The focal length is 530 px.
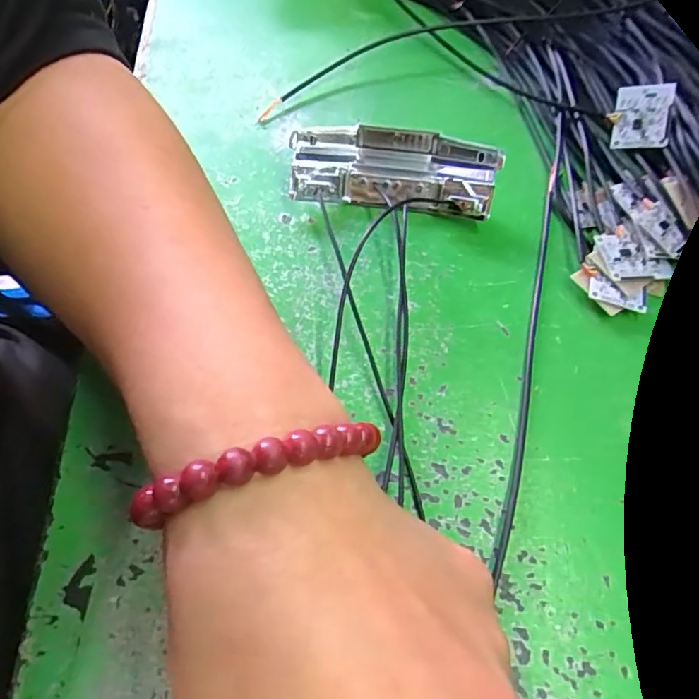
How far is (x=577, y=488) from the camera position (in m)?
0.199

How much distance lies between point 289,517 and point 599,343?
0.169 m

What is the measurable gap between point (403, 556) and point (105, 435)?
14.0 cm

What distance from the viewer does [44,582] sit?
18.8 centimetres

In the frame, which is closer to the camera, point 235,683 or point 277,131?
point 235,683

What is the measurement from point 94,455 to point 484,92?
0.278m

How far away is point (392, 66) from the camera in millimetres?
315

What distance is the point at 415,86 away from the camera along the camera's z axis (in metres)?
0.315

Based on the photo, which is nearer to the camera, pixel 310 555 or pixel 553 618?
pixel 310 555

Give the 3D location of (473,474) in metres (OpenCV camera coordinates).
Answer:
(0.047, 0.048, 0.202)

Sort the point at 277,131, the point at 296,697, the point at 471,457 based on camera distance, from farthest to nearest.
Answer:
1. the point at 277,131
2. the point at 471,457
3. the point at 296,697

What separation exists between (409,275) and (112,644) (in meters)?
0.183

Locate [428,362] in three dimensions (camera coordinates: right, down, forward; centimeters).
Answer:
(3.3, 0.6, 22.5)

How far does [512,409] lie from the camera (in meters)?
0.211

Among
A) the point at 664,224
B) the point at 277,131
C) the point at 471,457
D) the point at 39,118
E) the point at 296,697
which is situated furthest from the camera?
the point at 277,131

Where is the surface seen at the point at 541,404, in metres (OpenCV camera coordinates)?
(0.077, 0.022, 0.214)

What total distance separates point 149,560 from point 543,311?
0.188 meters

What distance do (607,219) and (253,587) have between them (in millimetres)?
234

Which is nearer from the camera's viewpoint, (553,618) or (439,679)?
(439,679)

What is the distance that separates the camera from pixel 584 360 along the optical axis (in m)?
0.222

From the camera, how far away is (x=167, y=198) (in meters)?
0.169

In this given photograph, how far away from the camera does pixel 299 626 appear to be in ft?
0.346

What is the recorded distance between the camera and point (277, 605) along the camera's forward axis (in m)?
0.106
